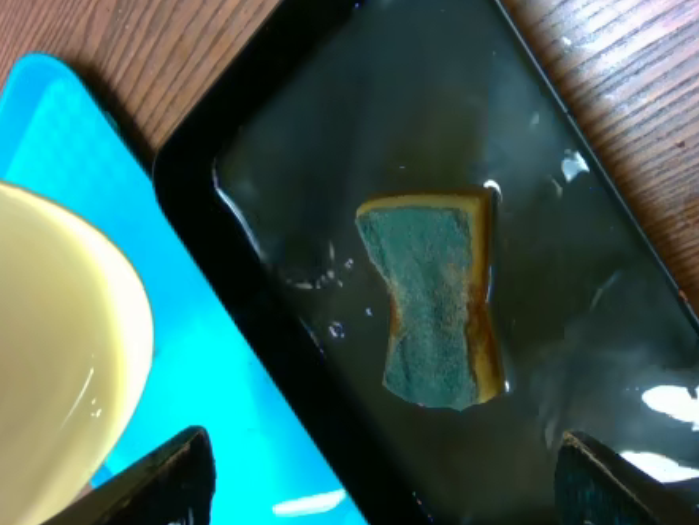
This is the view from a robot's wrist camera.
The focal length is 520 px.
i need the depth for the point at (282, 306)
288 mm, roughly.
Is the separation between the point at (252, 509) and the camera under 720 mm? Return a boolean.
True
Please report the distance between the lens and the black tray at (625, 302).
Roughly 198 mm from the viewpoint.
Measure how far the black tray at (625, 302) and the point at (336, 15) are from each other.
approx 168 mm
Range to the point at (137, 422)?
Somewhere near 427 mm.
